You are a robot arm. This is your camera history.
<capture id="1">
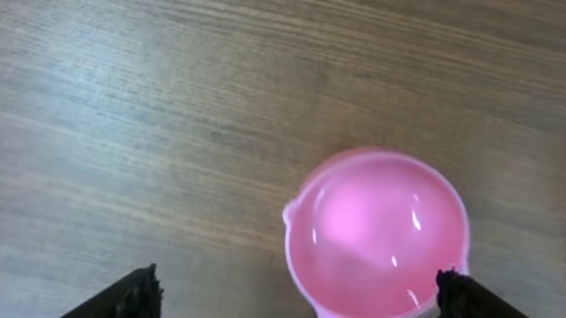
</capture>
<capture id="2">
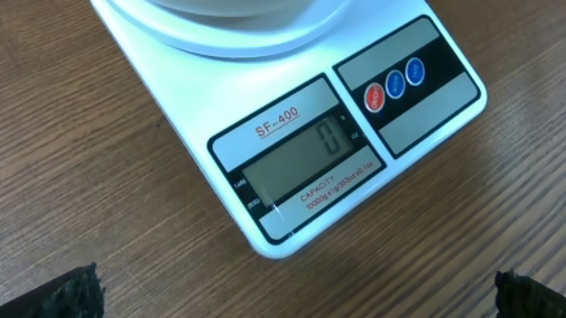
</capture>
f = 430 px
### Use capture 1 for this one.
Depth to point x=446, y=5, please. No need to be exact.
Measured from the camera, point x=446, y=5 is 21cm away.

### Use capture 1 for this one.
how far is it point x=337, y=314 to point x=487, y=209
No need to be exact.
The segment joining point x=337, y=314 and point x=487, y=209 has a length of 10cm.

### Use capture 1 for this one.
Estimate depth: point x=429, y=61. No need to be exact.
Along the camera's viewing axis, point x=429, y=61 is 21cm out.

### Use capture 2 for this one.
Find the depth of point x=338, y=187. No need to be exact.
From where the picture was taken, point x=338, y=187 is about 20cm away.

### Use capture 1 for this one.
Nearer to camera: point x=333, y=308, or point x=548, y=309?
Between point x=548, y=309 and point x=333, y=308, the nearer to the camera turns out to be point x=333, y=308.

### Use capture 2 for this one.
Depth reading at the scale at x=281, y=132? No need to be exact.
From the lens, the scale at x=281, y=132 is about 20cm away.

